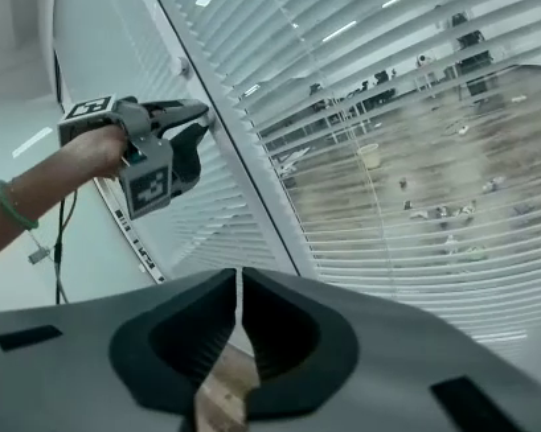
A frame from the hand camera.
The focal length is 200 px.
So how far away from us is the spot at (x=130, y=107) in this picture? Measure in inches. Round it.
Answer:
7 in
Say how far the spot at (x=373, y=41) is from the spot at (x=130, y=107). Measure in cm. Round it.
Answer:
28 cm
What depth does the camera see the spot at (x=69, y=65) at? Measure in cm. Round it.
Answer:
54 cm
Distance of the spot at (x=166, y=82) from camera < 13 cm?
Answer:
No
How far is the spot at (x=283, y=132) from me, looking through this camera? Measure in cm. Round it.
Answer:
27 cm
